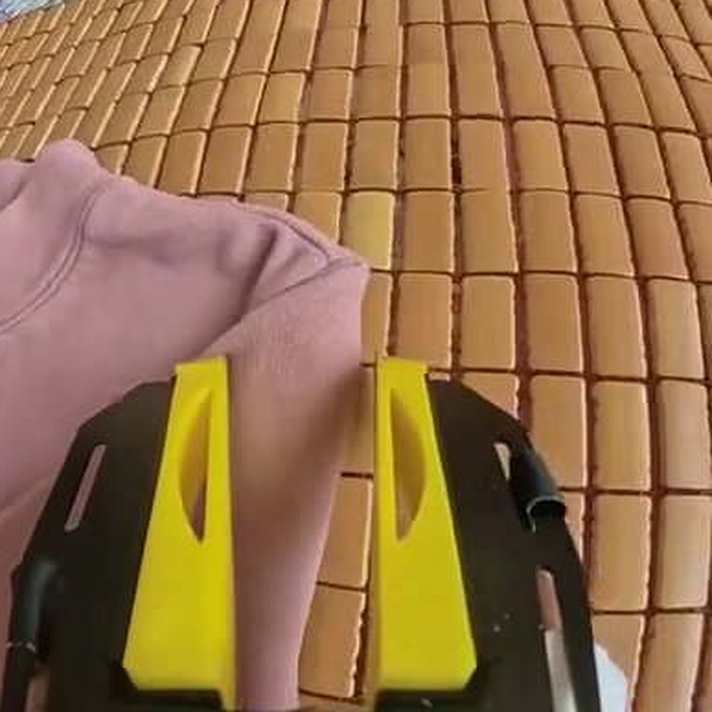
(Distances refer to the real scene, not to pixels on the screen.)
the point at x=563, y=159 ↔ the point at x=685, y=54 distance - 11.4 cm
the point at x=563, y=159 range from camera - 20.3 cm
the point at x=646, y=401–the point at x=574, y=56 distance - 17.3 cm
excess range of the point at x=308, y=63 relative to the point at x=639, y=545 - 9.4 cm
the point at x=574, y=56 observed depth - 22.1 cm
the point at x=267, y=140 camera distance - 22.5 cm
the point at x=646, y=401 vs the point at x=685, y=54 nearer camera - The point at x=646, y=401
